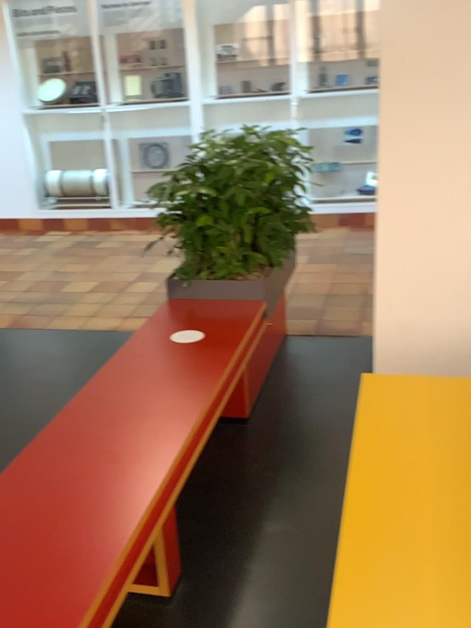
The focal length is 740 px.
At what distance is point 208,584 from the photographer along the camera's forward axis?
2.32 meters

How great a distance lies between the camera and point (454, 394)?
2.46 metres

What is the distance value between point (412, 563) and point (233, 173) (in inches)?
88.1

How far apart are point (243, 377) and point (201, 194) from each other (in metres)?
0.96

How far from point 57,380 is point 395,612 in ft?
8.63

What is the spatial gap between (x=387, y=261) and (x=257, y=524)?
1465mm

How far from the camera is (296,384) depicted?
12.0 feet

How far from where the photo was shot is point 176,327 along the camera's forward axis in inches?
128

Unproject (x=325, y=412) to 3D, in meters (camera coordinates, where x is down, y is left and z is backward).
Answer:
(0.44, -0.40, -3.35)

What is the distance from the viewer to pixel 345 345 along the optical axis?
13.3ft

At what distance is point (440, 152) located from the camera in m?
3.27

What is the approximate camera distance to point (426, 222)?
3378mm

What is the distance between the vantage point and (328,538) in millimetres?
2498

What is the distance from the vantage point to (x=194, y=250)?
3.64 metres

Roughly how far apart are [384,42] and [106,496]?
2.22 m

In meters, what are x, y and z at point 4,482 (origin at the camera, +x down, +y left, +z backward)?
(0.49, 0.67, -2.12)

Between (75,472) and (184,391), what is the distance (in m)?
0.60

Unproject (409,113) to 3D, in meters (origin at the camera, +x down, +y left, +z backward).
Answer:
(-0.86, -0.74, -3.24)
